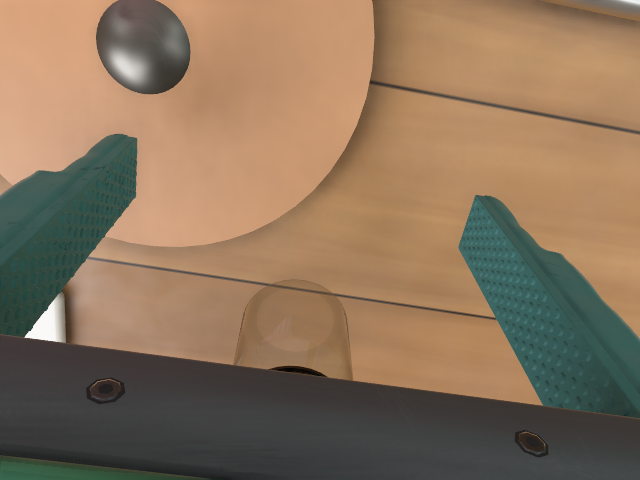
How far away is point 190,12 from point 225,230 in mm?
94

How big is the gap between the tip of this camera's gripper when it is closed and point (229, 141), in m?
0.04

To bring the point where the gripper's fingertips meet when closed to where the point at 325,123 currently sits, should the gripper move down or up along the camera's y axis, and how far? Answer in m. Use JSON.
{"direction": "up", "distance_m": 0.032}

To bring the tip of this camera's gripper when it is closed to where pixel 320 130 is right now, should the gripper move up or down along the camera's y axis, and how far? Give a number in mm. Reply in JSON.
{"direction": "up", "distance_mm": 29}

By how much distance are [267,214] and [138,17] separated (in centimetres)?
9.5

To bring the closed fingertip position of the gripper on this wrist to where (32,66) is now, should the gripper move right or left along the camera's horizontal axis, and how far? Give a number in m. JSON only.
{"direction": "left", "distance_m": 0.108}

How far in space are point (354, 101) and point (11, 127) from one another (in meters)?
0.14

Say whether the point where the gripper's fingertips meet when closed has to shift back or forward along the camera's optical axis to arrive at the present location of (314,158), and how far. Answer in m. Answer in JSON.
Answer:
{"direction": "forward", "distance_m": 0.026}

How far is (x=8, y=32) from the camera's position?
20.7 cm

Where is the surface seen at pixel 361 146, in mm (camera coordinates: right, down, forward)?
(19, -43, 247)

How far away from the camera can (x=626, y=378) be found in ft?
0.37

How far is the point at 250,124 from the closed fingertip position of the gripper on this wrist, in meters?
0.04

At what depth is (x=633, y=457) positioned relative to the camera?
76 mm

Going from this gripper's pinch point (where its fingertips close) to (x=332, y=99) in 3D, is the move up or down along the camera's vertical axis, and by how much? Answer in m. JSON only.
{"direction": "up", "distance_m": 0.041}

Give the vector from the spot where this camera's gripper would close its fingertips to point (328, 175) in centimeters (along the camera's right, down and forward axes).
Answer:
(0.9, -1.3, 4.5)

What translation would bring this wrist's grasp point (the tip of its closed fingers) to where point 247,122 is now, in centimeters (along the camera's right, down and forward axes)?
(-2.5, -3.2, 1.6)

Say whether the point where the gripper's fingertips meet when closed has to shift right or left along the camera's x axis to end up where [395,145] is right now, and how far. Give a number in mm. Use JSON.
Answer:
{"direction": "right", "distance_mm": 40}

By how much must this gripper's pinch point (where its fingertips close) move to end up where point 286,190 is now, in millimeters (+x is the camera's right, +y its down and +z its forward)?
(-10, -5, 32)

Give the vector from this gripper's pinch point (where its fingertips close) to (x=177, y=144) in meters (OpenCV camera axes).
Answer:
(-0.055, -0.023, 0.019)

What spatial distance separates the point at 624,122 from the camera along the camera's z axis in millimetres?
243
